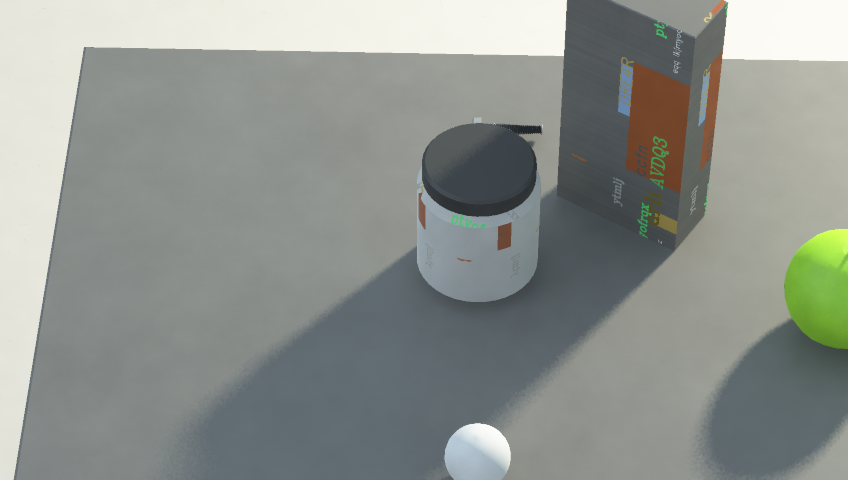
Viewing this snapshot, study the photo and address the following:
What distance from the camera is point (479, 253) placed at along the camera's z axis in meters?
1.742

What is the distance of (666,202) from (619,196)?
37mm

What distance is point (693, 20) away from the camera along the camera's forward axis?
5.536ft

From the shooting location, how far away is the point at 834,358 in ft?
5.741

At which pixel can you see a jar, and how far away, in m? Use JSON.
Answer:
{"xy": [478, 212], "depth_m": 1.719}

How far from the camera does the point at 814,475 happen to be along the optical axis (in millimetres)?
1685

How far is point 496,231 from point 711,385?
0.544ft

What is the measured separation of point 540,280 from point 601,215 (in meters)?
0.071

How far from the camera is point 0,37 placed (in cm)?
291.5

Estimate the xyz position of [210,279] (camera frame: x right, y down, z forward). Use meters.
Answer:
(-0.138, 0.026, 1.796)

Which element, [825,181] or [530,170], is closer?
[530,170]

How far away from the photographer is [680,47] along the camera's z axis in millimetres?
1689

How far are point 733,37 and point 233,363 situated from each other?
128.6cm

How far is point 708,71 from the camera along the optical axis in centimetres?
172.2

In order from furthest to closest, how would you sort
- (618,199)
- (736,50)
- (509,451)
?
(736,50)
(618,199)
(509,451)

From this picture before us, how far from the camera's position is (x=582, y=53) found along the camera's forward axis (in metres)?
1.745

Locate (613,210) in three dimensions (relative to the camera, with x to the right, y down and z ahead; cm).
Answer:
(12.5, -1.9, 182.3)

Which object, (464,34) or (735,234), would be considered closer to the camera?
(735,234)
